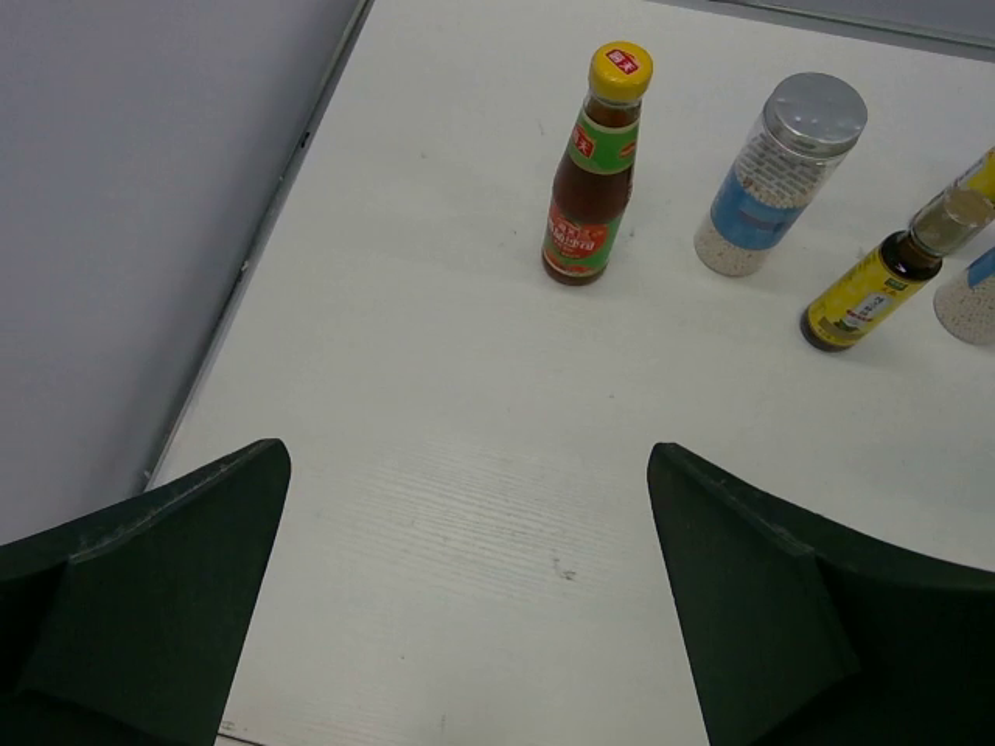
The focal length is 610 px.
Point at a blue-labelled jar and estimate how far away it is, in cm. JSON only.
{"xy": [813, 117], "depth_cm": 34.7}
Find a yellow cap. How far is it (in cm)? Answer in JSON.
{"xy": [619, 76], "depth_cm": 30.3}
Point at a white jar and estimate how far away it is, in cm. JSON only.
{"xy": [961, 302], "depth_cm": 44.4}
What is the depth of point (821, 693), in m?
0.074
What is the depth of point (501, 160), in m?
0.517
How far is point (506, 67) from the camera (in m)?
0.558
